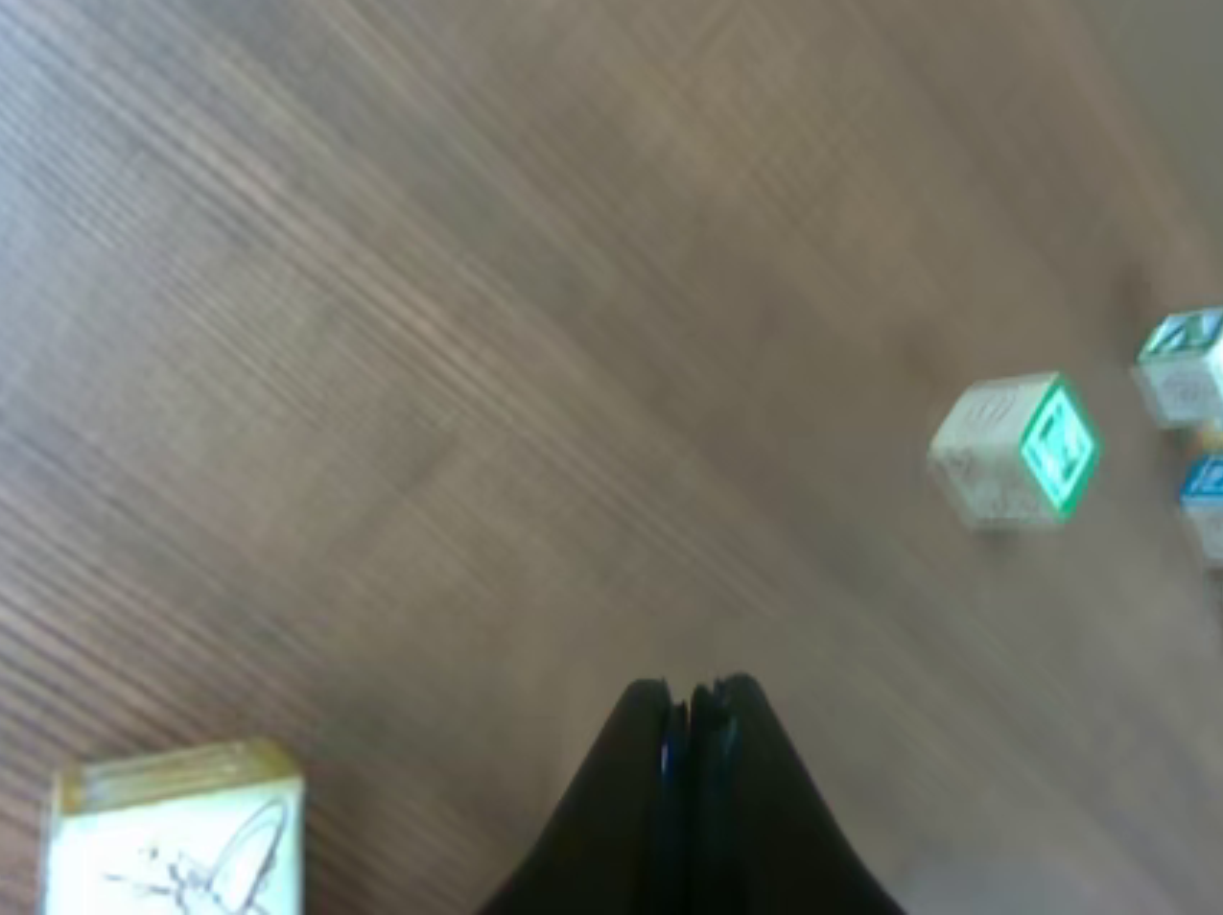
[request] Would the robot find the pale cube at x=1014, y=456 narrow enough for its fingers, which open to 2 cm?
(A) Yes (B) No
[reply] B
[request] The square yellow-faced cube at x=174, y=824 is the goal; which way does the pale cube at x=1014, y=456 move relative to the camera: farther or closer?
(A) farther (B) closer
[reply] B
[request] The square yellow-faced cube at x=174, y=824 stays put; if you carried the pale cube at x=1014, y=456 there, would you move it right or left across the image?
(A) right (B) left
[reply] B
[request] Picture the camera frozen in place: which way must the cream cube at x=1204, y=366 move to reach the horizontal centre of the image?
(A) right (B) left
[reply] B
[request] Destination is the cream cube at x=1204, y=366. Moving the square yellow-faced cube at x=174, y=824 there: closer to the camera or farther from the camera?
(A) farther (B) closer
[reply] A
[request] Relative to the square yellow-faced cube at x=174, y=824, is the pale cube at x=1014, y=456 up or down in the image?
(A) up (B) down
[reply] A
